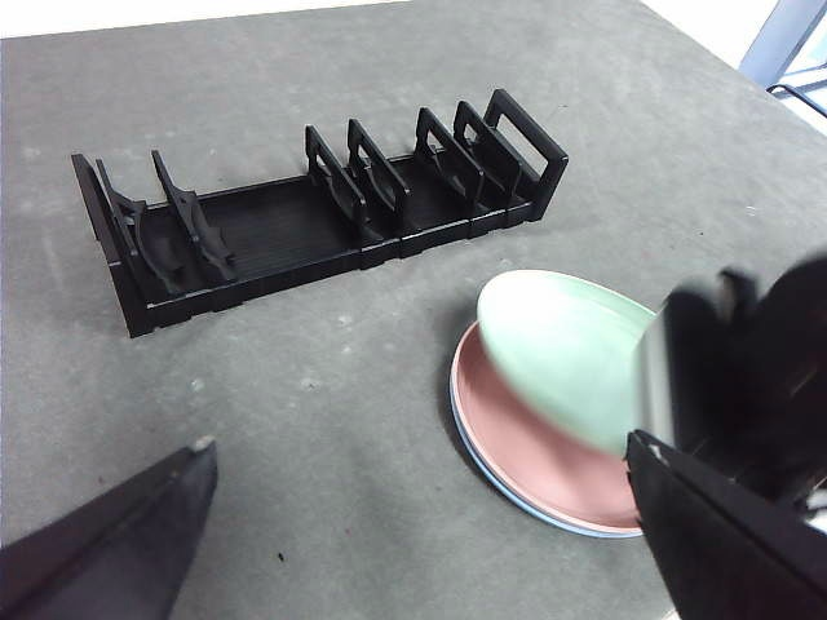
- the pink plate located at (518, 441) distance along gripper axis: 272 mm
- distance from camera to the green plate located at (569, 349): 446 mm
- TCP lateral offset to the pink plate located at (518, 441): Right by 70 mm
